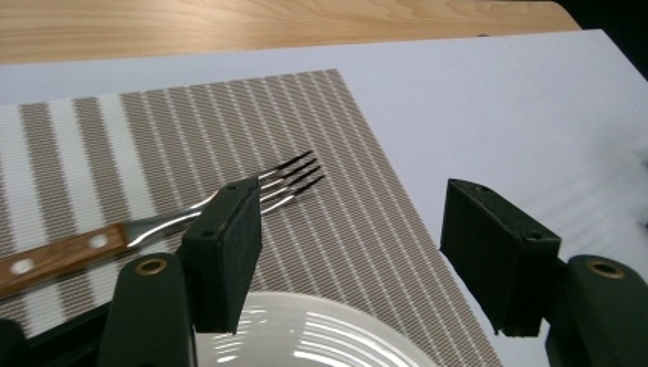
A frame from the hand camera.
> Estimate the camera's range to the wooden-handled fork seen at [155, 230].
15.9 centimetres
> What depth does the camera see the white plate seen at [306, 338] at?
15.3 centimetres
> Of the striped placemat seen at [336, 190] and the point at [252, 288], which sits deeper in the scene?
the striped placemat seen at [336, 190]
